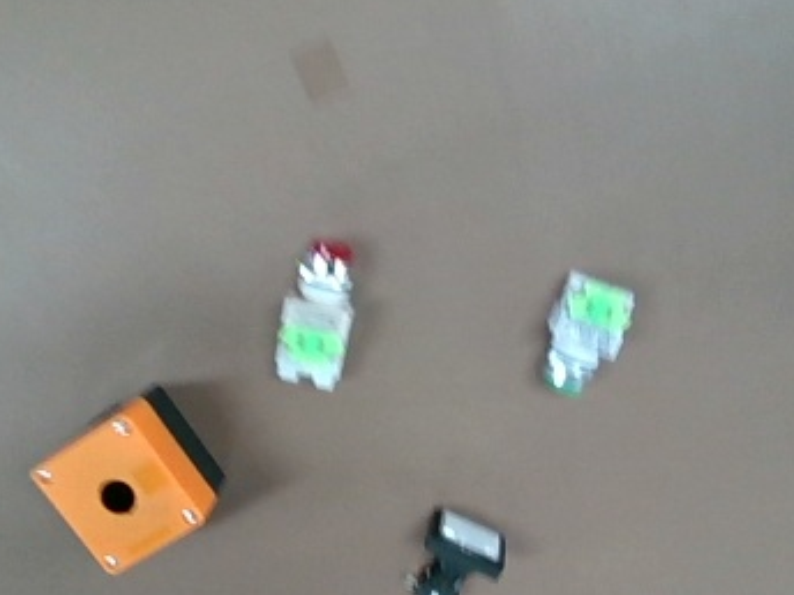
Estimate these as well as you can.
Imagine wiping the image blank with a sideways stroke beginning at the right border. Does the orange box near (123, 483) vanish ahead of the centre point? -> No
If the left and right halves of the photo were swapped, would the orange box near (123, 483) end up in the left half? -> No
